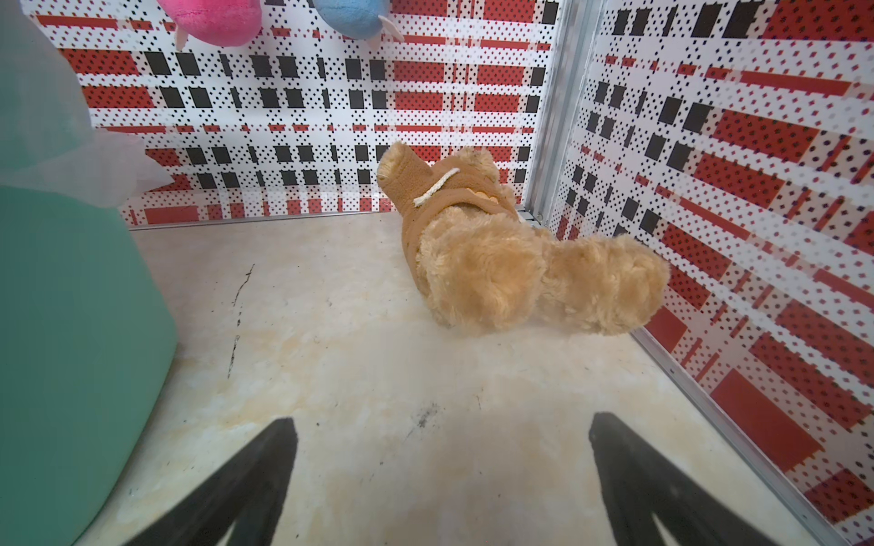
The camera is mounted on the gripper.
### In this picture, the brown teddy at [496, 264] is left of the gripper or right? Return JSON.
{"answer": "right"}

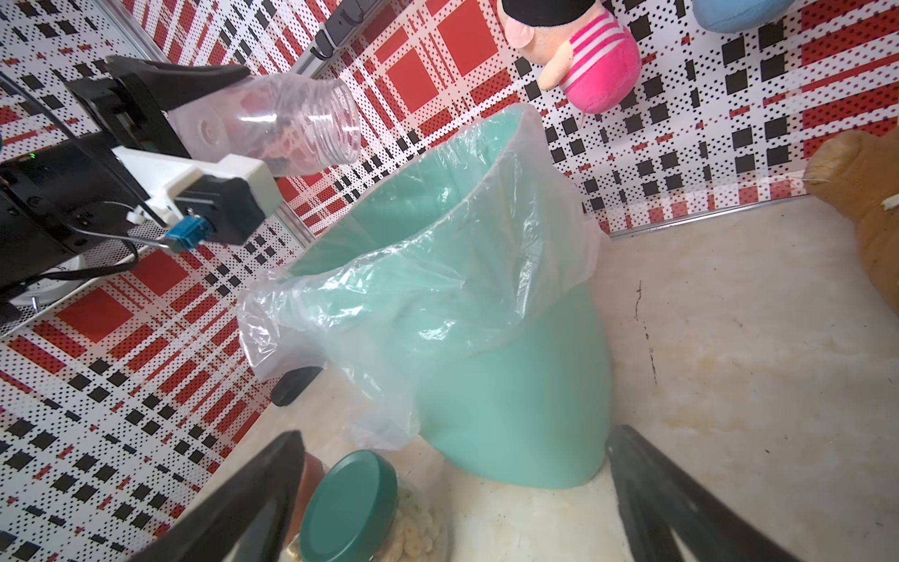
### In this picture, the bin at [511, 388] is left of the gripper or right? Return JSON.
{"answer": "right"}

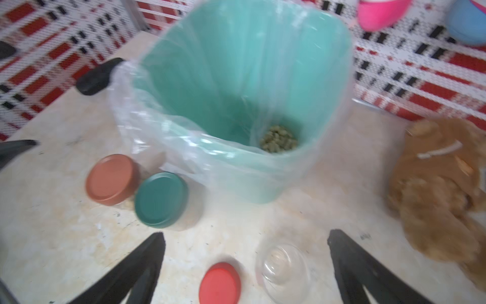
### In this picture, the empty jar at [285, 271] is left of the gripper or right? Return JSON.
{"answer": "right"}

